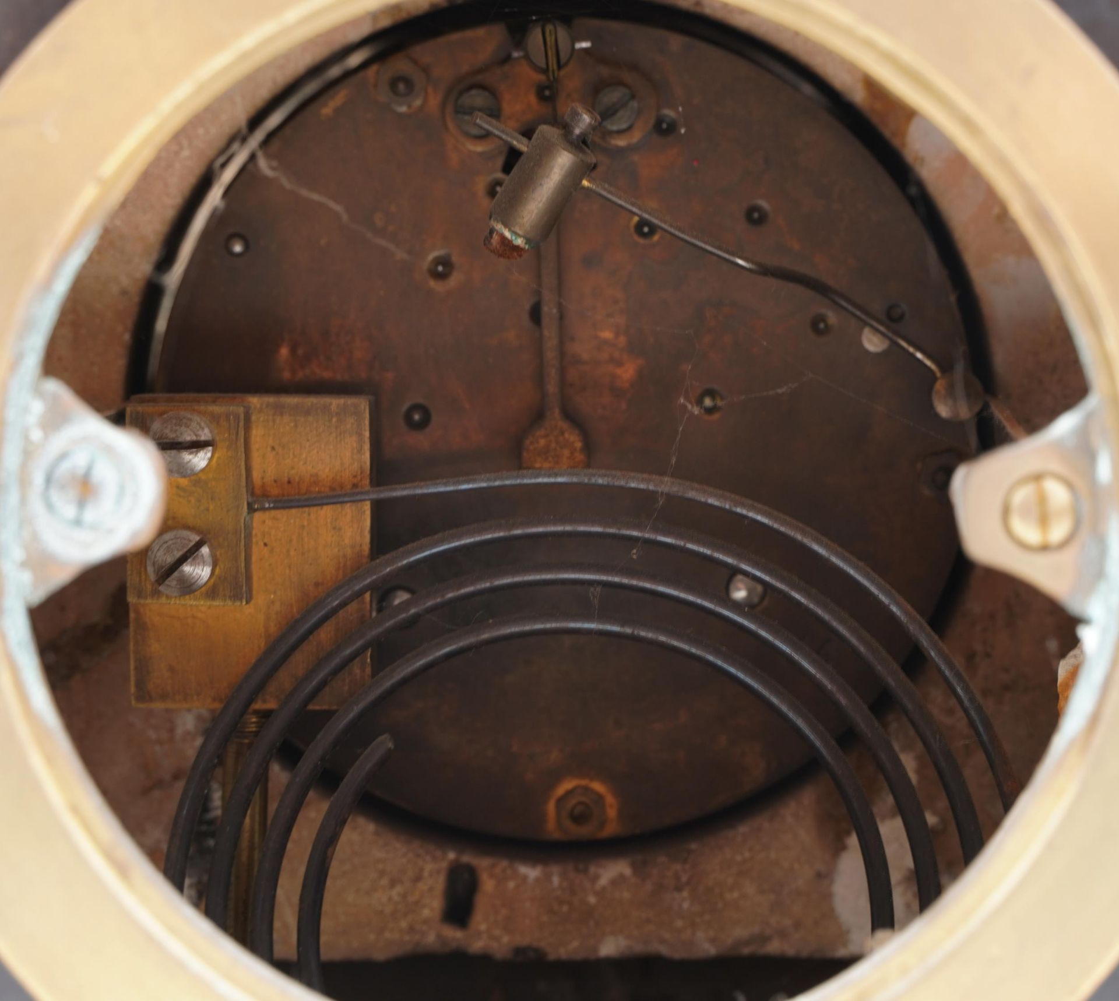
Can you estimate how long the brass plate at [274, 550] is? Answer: Roughly 3.4 cm.
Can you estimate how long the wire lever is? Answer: Roughly 5.7 cm.
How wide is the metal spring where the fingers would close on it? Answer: roughly 7.3 cm
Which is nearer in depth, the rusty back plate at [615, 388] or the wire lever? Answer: Should be the wire lever.
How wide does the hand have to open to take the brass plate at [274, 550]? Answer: Best guess: 2.2 cm.
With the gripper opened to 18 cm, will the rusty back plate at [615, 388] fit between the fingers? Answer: Yes.
